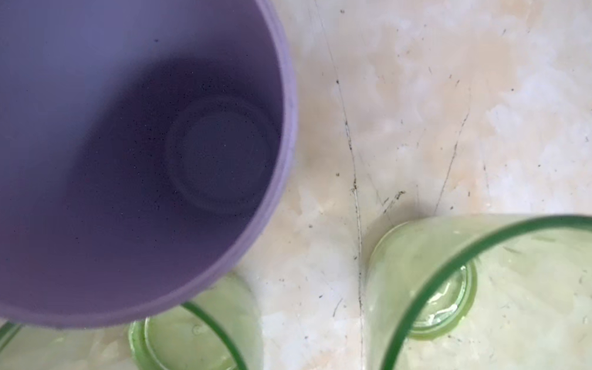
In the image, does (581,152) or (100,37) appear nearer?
(100,37)

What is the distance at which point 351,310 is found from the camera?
0.700 feet

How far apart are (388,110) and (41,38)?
0.486 feet

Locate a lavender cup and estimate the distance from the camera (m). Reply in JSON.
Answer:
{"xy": [47, 103], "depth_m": 0.141}

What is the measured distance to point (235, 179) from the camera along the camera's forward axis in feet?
0.709

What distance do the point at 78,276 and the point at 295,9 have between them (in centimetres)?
16.2

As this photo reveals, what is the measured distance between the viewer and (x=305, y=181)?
0.708ft

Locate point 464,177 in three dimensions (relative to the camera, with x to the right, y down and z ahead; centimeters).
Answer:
(9.6, -0.4, 21.1)

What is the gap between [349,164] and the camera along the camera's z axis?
0.215 m

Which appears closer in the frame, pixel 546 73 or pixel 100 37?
pixel 100 37

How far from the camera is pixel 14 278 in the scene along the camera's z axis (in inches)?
3.95

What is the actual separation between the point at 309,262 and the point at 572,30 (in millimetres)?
196

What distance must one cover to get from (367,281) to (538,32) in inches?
6.49

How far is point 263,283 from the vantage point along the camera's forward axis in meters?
0.216

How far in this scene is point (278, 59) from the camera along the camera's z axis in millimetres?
88

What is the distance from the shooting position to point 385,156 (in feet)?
0.700

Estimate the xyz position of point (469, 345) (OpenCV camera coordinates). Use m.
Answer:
(0.096, 0.083, 0.200)
